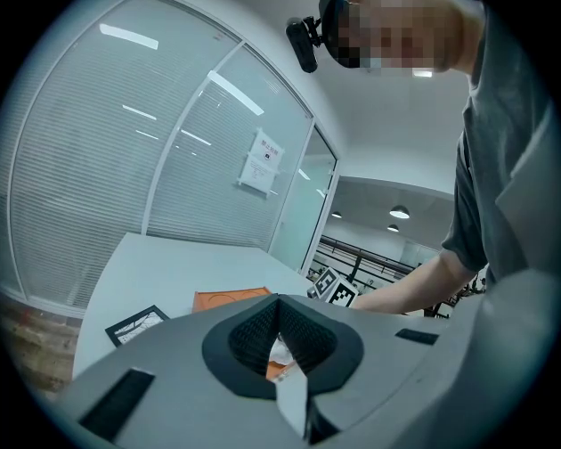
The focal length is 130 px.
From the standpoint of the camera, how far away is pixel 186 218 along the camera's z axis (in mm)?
781

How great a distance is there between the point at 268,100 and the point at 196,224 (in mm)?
1187

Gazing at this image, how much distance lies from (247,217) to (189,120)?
82.6 centimetres

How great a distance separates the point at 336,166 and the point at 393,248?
4.977 metres

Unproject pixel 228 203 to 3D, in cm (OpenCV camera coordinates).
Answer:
(-39.4, -15.9, 97.0)

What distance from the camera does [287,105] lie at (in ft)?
3.473

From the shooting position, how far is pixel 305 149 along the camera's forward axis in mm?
1378

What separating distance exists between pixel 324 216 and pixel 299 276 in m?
1.449

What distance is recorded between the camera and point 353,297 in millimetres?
242

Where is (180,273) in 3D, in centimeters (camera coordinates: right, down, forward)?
(-40.9, 20.2, 45.4)

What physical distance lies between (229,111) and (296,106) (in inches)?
30.89

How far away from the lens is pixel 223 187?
90.7 cm

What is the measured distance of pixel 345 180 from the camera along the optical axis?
2191mm

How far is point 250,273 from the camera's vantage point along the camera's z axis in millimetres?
698

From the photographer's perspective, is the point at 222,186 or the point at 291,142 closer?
the point at 222,186

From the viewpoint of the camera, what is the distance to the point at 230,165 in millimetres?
896

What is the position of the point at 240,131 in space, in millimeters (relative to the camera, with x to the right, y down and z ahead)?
(-296, -698, 865)

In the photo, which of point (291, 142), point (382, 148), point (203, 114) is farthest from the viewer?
point (382, 148)

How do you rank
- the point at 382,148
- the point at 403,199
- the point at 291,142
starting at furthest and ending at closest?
the point at 403,199
the point at 382,148
the point at 291,142

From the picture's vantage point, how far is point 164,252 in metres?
0.533

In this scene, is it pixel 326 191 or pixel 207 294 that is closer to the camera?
pixel 207 294

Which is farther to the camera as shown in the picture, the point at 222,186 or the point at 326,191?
the point at 326,191

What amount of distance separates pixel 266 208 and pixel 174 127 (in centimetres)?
94.0
